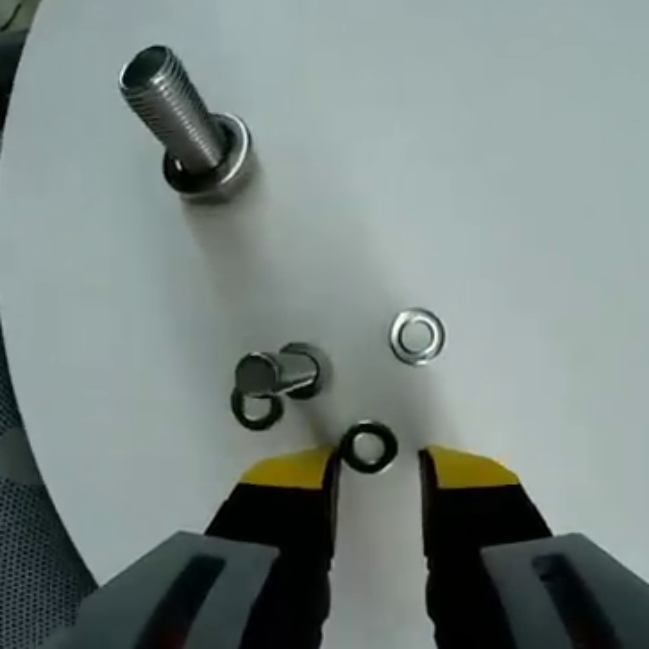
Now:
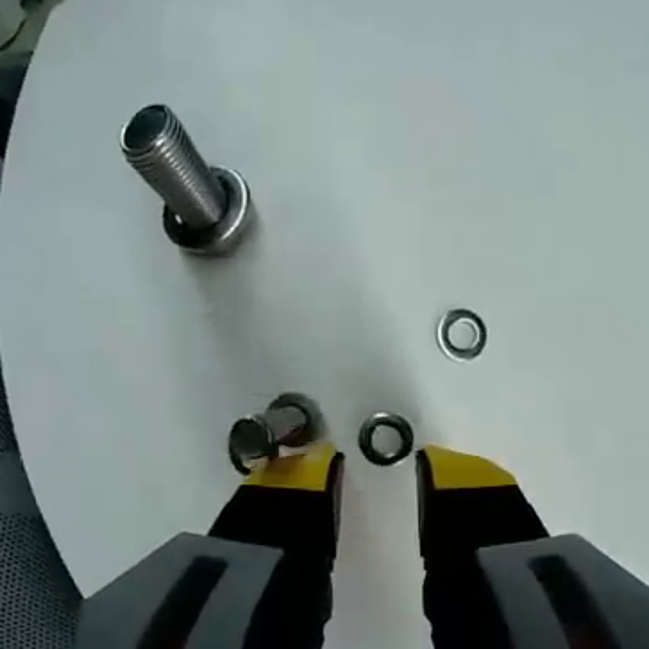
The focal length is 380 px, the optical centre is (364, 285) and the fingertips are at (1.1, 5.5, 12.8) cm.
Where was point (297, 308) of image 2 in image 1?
[300, 254]
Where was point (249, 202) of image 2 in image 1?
[250, 147]
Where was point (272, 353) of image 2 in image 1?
[275, 302]
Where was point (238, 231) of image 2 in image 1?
[239, 176]
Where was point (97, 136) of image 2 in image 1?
[99, 95]
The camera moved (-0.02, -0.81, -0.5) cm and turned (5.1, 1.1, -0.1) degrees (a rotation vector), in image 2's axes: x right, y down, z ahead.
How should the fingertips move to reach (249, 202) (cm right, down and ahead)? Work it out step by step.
In image 1: (250, 147)
Lens distortion: too large to triangulate
Estimated depth: about 13.6 cm
Right of the camera: about -4.4 cm
Down from the camera: about -3.1 cm
Offset = (right, down, depth) - fingertips = (-4.4, -3.1, 13.6) - (1.1, 5.5, 12.8) = (-5.5, -8.6, 0.8) cm
Would the fingertips close on that exact spot? no
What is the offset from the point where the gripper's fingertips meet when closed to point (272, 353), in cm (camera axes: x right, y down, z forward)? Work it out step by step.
In image 1: (275, 302)
Lens distortion: too large to triangulate
Estimated depth: about 13.5 cm
Right of the camera: about -3.4 cm
Down from the camera: about 2.5 cm
Offset = (right, down, depth) - fingertips = (-3.4, 2.5, 13.5) - (1.1, 5.5, 12.8) = (-4.5, -3.0, 0.7) cm
Would the fingertips close on that exact spot? no
